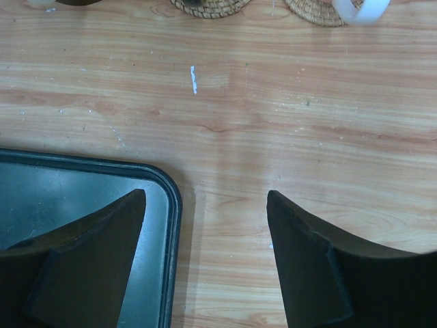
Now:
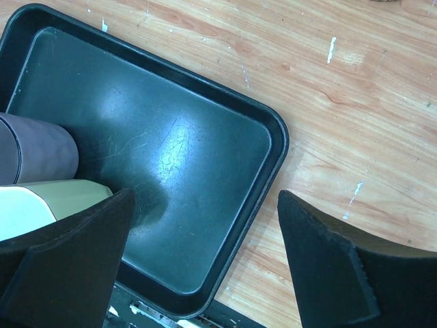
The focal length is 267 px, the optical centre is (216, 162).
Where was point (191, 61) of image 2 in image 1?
[55, 138]
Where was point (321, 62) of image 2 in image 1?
[188, 95]
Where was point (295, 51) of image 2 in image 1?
[159, 92]
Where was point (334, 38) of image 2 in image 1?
[192, 67]
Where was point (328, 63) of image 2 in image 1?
[195, 94]
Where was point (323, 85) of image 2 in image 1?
[199, 118]
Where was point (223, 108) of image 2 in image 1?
[106, 177]
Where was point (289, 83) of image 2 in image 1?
[164, 128]
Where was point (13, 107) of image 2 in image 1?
out of view
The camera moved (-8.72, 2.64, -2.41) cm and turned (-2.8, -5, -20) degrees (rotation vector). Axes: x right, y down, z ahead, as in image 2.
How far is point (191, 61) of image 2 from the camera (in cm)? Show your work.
In image 1: (55, 138)
Lens distortion: small
With the camera's turn undone = (55, 138) rotated by (2.8, 5, 20) degrees = (103, 78)
Parallax in x = 103 - 191 = -88 px
Pixels from centre = 103 - 216 = -113 px
Depth = (focal length * move right - pixels from centre * move ahead) / parallax = (267 * (-8.72) - (-113) * (-2.41)) / (-88) = (-2328.24 - 272.33) / (-88) = -2600.57 / (-88) = 29.6 cm
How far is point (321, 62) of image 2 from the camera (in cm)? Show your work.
In image 1: (188, 95)
Lens distortion: small
With the camera's turn undone = (188, 95) rotated by (2.8, 5, 20) degrees = (238, 80)
Parallax in x = 238 - 321 = -83 px
Pixels from centre = 238 - 216 = 22 px
Depth = (focal length * move right - pixels from centre * move ahead) / parallax = (267 * (-8.72) - 22 * (-2.41)) / (-83) = (-2328.24 - (-53.02)) / (-83) = -2275.22 / (-83) = 27.4 cm
